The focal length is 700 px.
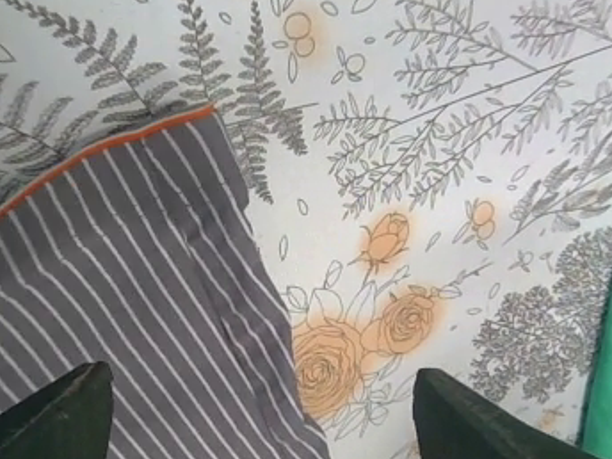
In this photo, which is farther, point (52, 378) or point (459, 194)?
point (459, 194)

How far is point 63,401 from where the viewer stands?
0.112 meters

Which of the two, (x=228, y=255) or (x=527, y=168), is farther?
(x=527, y=168)

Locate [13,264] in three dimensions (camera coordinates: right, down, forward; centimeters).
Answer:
(-7.9, 0.9, 18.3)

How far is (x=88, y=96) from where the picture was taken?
19.2 cm

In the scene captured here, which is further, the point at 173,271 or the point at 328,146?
the point at 328,146

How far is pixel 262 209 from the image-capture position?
9.03 inches

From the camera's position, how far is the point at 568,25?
26.9cm

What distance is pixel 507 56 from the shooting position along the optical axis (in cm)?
25.9

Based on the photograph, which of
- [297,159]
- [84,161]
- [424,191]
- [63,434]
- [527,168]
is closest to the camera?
[63,434]

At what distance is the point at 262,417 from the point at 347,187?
90 millimetres

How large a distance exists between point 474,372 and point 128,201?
0.594 feet

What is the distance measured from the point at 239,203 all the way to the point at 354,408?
11.1 cm

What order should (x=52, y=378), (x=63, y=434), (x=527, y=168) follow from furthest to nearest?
(x=527, y=168)
(x=52, y=378)
(x=63, y=434)

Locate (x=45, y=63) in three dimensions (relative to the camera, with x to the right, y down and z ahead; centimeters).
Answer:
(-6.9, -4.4, 18.4)

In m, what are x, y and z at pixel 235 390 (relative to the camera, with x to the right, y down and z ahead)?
(-0.025, 0.058, 0.247)

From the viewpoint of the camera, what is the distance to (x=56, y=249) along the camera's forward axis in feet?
0.627

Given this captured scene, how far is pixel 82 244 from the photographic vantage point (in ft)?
0.639

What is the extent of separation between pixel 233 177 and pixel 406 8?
0.080 metres

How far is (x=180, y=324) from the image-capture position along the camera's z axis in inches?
8.85

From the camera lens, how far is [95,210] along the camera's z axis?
0.191 m

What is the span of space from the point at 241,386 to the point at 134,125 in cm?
10.2

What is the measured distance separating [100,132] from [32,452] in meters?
0.119
